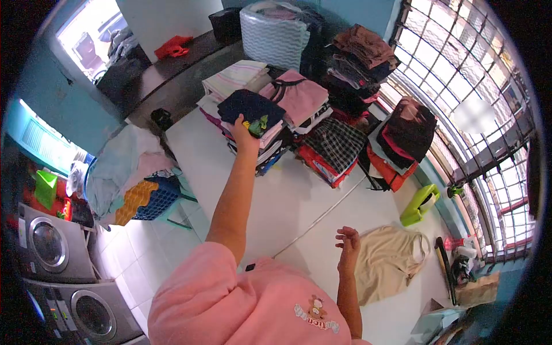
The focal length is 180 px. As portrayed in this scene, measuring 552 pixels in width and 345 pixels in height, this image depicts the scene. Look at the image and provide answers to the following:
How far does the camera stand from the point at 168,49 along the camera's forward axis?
2.303 feet

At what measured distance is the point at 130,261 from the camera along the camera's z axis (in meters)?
1.137

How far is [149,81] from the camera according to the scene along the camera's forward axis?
2.144 ft

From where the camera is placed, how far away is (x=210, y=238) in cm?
33.5

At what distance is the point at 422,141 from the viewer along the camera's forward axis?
1.171 ft

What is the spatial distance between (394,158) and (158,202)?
41.25 inches

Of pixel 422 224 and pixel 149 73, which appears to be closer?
pixel 422 224

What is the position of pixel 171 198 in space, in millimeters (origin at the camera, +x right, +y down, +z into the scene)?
(-556, 133, 861)

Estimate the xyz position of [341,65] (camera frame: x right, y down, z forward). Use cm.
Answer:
(24.1, -37.0, 48.3)

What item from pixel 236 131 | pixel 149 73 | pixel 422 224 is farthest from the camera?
pixel 149 73

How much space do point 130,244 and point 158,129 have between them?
1303mm

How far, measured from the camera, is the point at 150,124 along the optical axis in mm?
689

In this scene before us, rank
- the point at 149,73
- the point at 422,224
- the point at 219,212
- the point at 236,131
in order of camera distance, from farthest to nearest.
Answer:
the point at 149,73
the point at 422,224
the point at 236,131
the point at 219,212

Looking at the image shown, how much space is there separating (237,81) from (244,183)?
0.403 metres

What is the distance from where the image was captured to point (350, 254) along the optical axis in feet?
1.261

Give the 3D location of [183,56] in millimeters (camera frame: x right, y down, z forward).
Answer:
(-476, -643, 714)

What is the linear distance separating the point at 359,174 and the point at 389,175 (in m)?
0.138

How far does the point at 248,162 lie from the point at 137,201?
1.900 ft

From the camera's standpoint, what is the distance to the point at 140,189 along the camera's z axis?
1.894ft

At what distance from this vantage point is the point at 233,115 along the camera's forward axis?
0.469 meters

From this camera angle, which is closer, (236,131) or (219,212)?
(219,212)

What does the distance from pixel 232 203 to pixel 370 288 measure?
0.585 m

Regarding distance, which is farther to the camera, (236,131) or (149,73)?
(149,73)
